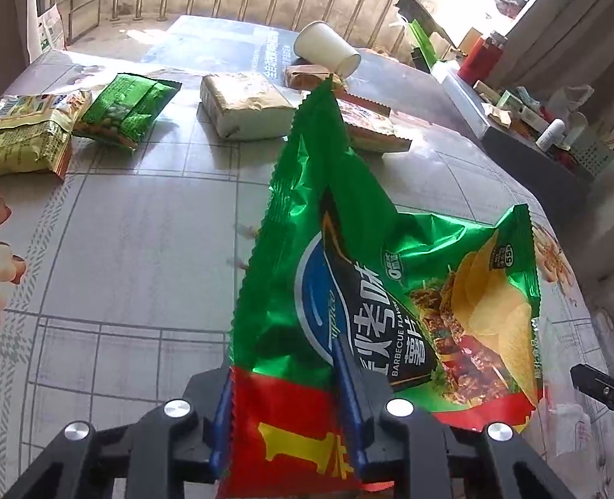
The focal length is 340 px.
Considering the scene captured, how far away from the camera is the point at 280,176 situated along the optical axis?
12.3cm

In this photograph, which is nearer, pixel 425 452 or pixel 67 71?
pixel 425 452

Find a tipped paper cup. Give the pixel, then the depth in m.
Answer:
[325, 49], 0.418 m

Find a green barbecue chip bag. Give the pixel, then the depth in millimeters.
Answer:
(375, 276), 175 millimeters

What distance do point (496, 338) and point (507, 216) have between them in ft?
0.259

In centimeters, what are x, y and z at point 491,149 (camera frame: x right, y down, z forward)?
(44.4, -24.2, 70.2)

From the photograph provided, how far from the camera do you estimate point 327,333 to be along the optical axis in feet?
0.366

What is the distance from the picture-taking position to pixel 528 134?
2.432 feet

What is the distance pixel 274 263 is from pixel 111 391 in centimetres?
8.9

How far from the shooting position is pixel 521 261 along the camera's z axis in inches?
7.35

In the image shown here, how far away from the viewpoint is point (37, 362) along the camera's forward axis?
0.355 feet

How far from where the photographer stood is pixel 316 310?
0.112 meters

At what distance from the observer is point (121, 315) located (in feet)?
0.446

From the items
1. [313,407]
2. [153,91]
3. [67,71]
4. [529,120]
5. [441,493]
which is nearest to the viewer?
[441,493]

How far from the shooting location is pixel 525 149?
2.258 feet

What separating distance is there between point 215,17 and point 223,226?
1885 mm

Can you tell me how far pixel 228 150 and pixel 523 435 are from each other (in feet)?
0.896

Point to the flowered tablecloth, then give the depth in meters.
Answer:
(112, 254), 0.152 meters

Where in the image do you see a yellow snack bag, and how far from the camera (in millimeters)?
(18, 134), 151 millimeters

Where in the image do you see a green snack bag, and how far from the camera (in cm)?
(123,106), 18.7 cm

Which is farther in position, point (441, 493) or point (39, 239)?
point (39, 239)

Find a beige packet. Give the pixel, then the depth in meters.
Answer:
(244, 101), 0.213 meters

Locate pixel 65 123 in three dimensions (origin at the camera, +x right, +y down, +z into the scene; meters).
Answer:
(-0.160, -0.088, 0.173)
